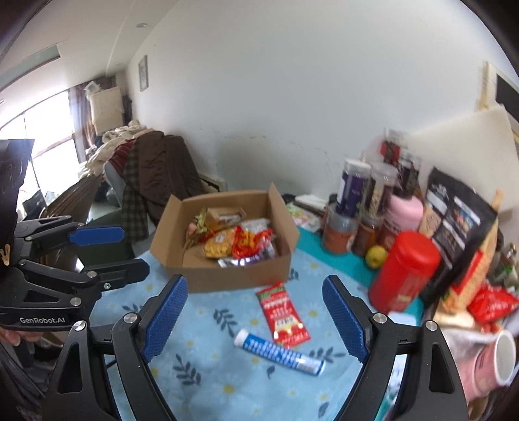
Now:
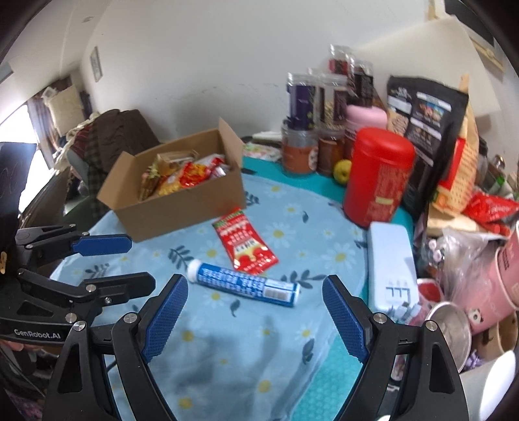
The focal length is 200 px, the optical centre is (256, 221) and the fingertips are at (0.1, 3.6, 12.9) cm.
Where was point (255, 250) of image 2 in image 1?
[293, 327]
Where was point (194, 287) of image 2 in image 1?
[238, 351]
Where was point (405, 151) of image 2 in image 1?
[431, 263]
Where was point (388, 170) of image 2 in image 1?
[414, 277]
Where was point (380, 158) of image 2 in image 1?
[410, 267]
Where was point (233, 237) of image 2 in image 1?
[275, 312]
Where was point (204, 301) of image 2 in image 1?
[245, 363]
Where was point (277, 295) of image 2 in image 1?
[307, 369]
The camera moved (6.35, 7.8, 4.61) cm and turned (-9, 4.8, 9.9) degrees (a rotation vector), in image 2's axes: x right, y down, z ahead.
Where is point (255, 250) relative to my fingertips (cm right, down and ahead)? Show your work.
Match in image 1: (293, 327)
Lens distortion: too large to triangulate
Depth by eye ≈ 28.9 cm
Right of the camera ≈ 0.0 cm
Down from the camera ≈ 4.3 cm
From the fingertips = (right, down, depth) - fingertips = (0.0, 4.3, 28.9) - (0.1, 3.6, 12.9) = (-0.1, 0.7, 16.0) cm
Would closing now pinch that exact spot? no
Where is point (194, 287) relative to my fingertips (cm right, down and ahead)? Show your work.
Match in image 1: (238, 351)
Lens distortion: too large to triangulate
Depth by eye ≈ 26.1 cm
Right of the camera ≈ -8.6 cm
Down from the camera ≈ 9.3 cm
From the fingertips = (right, down, depth) - fingertips = (-8.6, 9.3, 26.1) - (0.1, 3.6, 12.9) = (-8.7, 5.7, 13.2) cm
Would closing now pinch that exact spot? no
